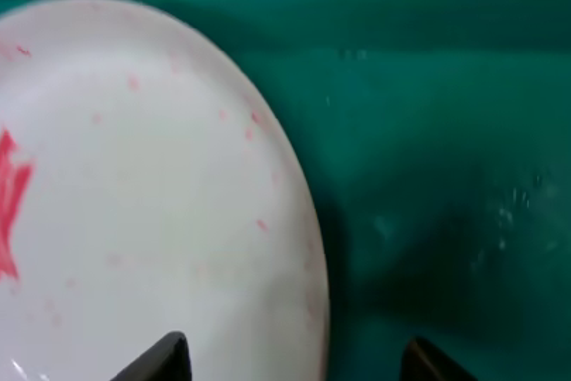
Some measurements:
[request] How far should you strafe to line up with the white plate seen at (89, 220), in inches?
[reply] left 2.8
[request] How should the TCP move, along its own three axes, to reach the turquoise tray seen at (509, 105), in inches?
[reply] right 2.2, up 1.6, forward 1.9
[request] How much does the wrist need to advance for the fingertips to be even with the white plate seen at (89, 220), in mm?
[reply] 67
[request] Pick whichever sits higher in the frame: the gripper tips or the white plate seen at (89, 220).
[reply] The white plate seen at (89, 220).
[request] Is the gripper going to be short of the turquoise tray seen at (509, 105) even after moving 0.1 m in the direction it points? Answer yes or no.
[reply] No.
